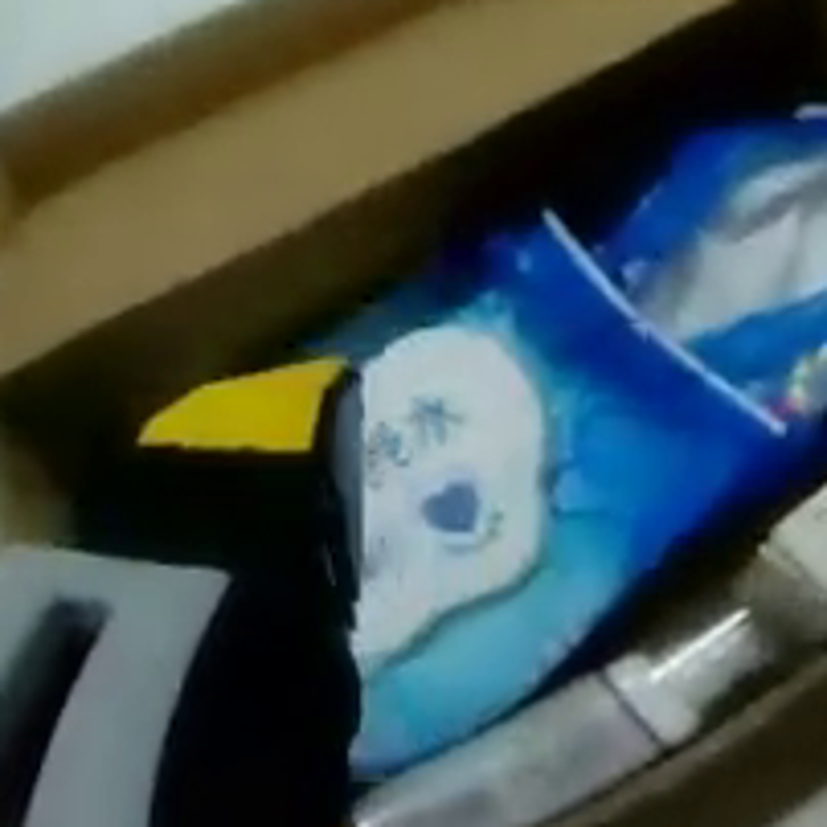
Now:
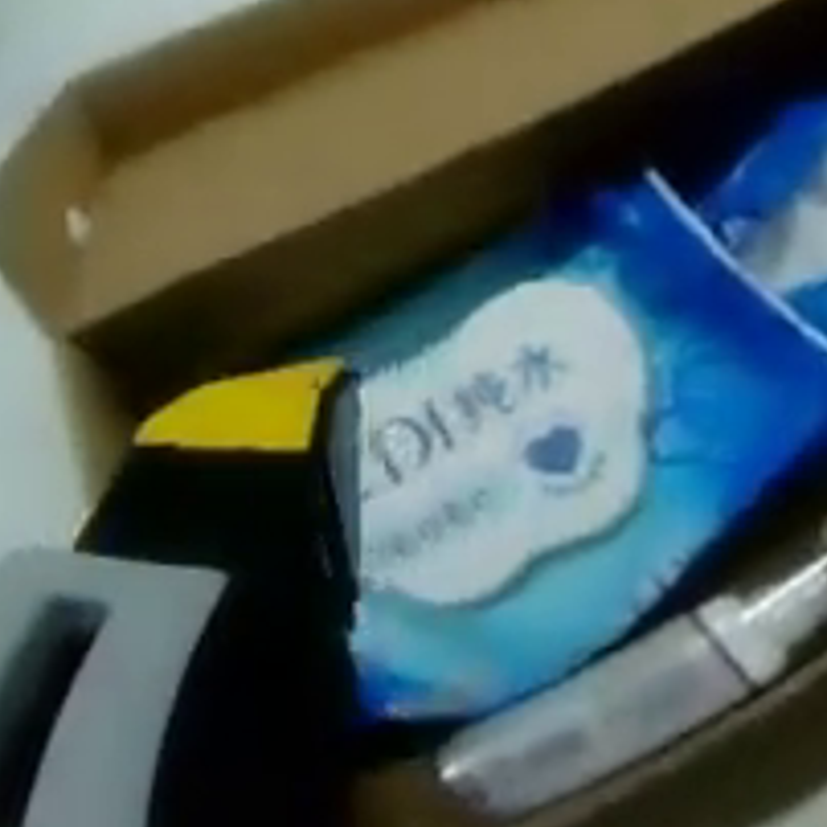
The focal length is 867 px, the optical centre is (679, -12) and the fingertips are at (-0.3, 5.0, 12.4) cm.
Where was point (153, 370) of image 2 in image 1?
[57, 426]
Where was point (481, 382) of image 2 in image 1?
[377, 435]
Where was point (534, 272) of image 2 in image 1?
[428, 320]
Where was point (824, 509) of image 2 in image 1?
[731, 569]
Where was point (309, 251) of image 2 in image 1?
[211, 298]
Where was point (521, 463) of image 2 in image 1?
[420, 519]
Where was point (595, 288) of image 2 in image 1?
[491, 336]
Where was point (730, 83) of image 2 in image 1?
[639, 111]
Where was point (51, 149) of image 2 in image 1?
out of view
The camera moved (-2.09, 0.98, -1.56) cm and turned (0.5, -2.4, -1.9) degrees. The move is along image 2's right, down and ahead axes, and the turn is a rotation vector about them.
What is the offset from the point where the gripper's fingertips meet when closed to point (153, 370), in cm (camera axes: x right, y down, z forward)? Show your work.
Same point in image 1: (57, 426)
Lens distortion: too large to triangulate
Estimated depth ~ 18.7 cm
Right of the camera ~ -14.3 cm
Down from the camera ~ 10.4 cm
From the fingertips = (right, down, depth) - fingertips = (-14.3, 10.4, 18.7) - (-0.3, 5.0, 12.4) = (-14.0, 5.4, 6.3) cm
Would the fingertips close on that exact spot? no
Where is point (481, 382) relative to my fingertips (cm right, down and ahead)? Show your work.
Same point in image 1: (377, 435)
Lens distortion: too large to triangulate
Estimated depth ~ 21.4 cm
Right of the camera ~ -5.4 cm
Down from the camera ~ 10.7 cm
From the fingertips = (right, down, depth) - fingertips = (-5.4, 10.7, 21.4) - (-0.3, 5.0, 12.4) = (-5.1, 5.7, 9.0) cm
Would the fingertips close on that exact spot? no
